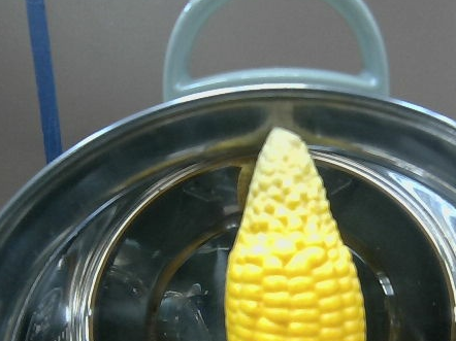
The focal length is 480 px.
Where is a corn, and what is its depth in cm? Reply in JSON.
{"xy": [295, 319], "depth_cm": 12.5}
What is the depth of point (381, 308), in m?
0.252
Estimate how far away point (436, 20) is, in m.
0.262
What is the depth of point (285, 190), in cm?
12.6
